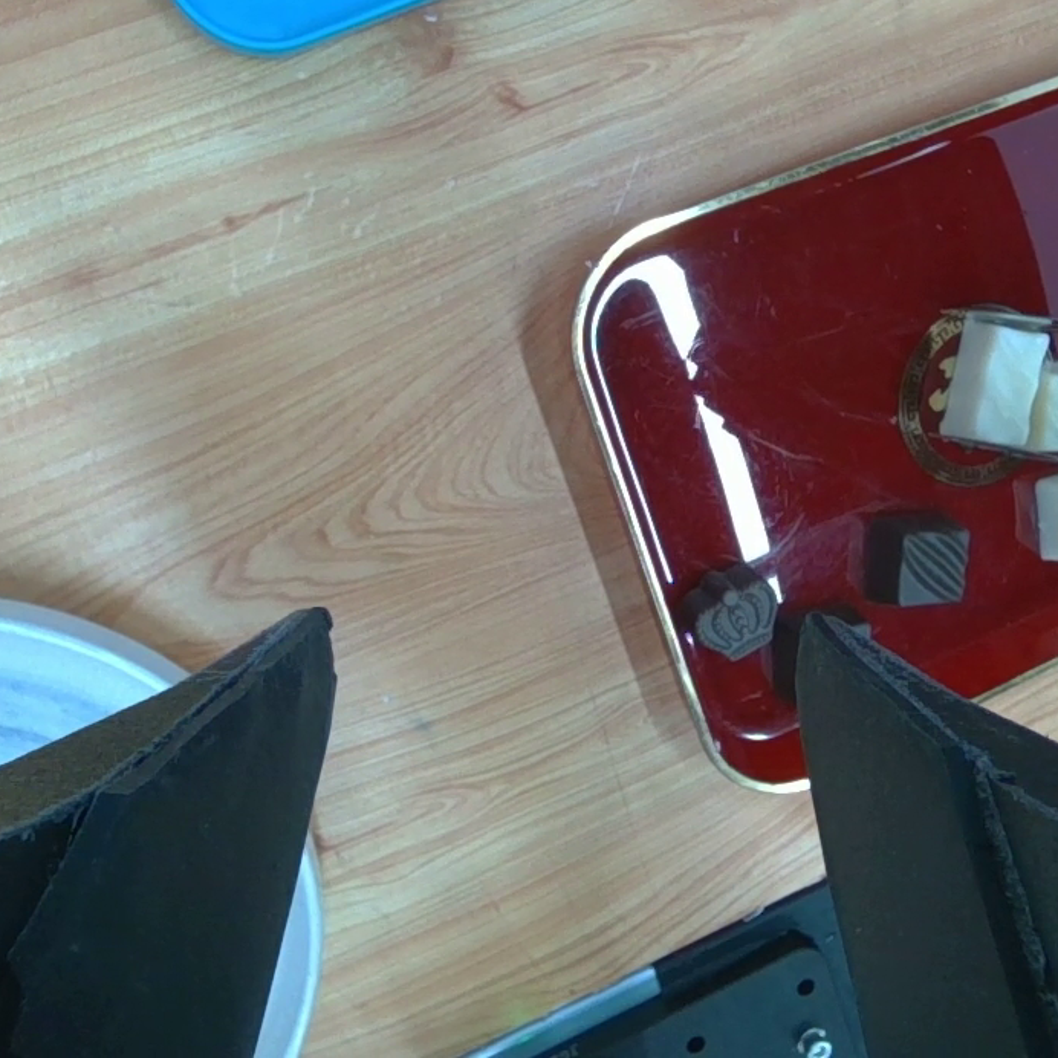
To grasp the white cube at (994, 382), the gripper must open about 1.0 in.
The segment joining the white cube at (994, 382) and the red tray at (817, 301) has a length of 2.3 in.
